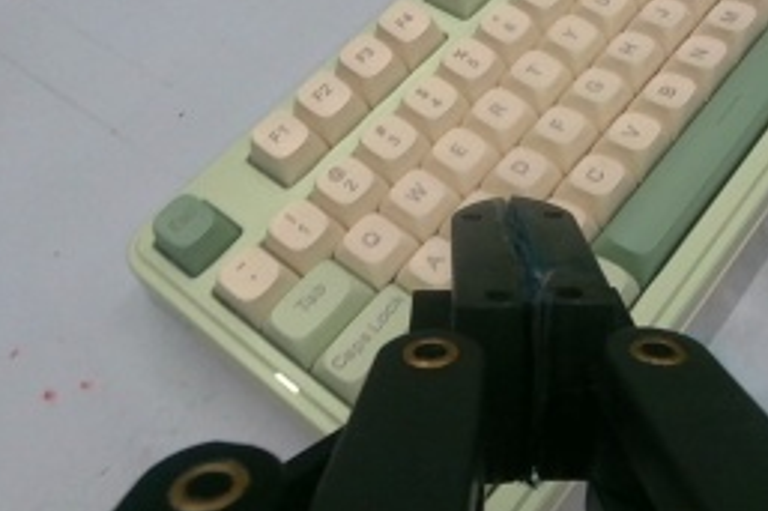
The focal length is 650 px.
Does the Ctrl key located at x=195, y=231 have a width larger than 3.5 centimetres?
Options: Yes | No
No
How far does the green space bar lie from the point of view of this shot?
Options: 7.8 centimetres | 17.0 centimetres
17.0 centimetres
